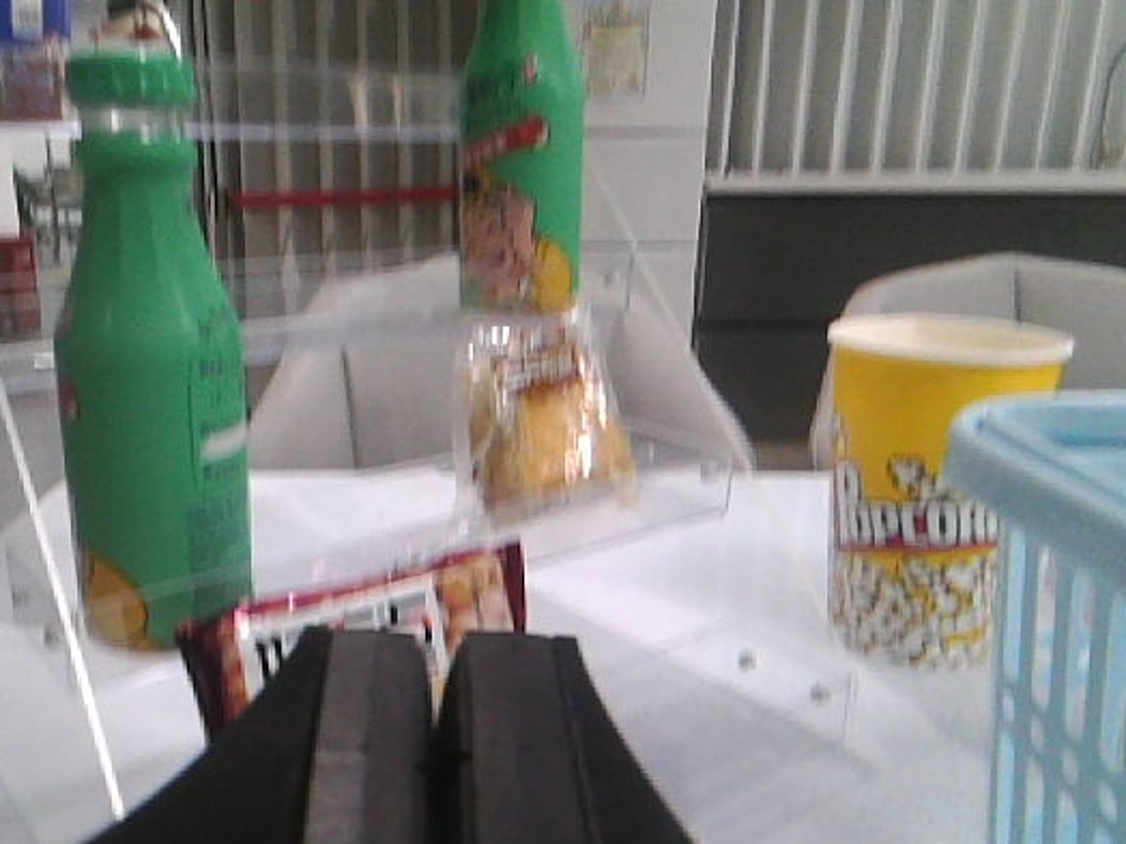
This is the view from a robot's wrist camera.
[request] If I drag the popcorn cup straight toward the green bottle @ column 149, row 338, which way does it move in the image, left or right?
[reply] left
[request] Which direction, right or left in the image, do you nudge the green bottle @ column 149, row 338 to move it nearer the popcorn cup?
[reply] right
[request] If someone said the popcorn cup is farther from the camera than the green bottle @ column 149, row 338, would they be right or wrong?
[reply] right
